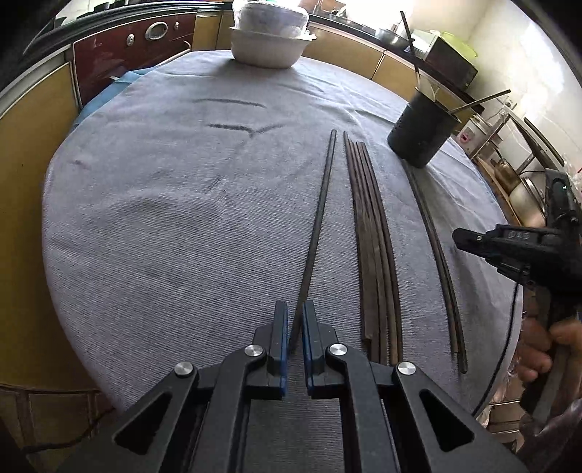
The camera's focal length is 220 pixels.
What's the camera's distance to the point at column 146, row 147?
Roughly 16.4 centimetres
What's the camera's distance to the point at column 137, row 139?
Roughly 16.7 centimetres
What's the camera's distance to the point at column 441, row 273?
Roughly 18.3 centimetres
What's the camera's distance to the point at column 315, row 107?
Roughly 27.9 centimetres
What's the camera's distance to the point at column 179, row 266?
Roughly 12.6 centimetres
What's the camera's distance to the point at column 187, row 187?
Roughly 15.5 centimetres
